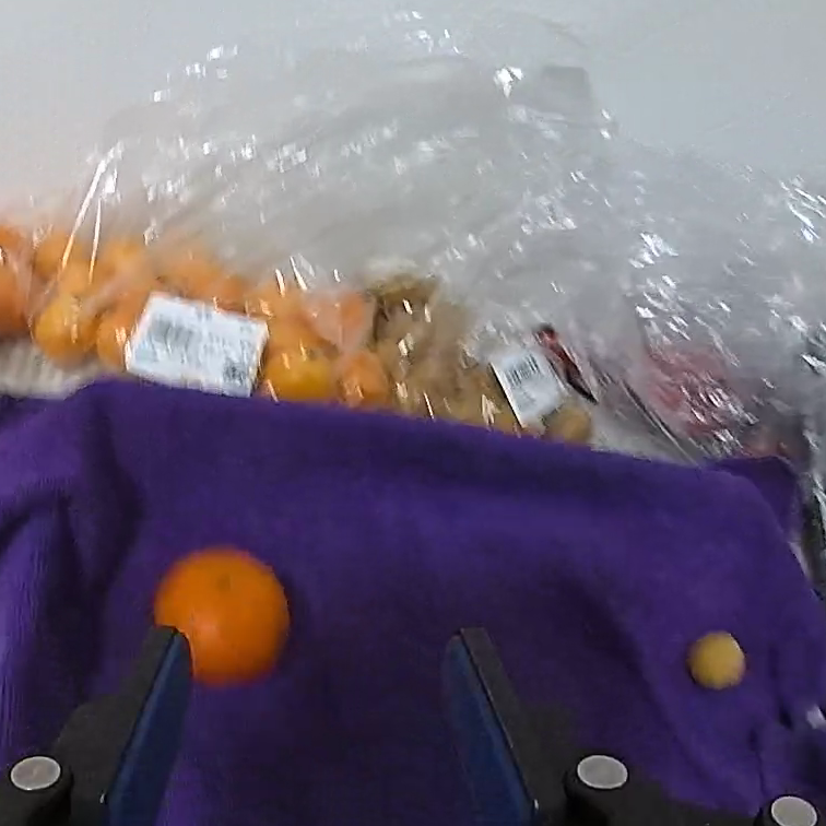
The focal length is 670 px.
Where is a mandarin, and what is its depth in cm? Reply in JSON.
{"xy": [221, 614], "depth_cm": 19.2}
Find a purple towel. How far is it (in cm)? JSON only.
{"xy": [396, 699], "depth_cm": 21.6}
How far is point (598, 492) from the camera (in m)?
0.29
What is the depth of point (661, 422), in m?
0.33
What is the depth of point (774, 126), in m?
0.36
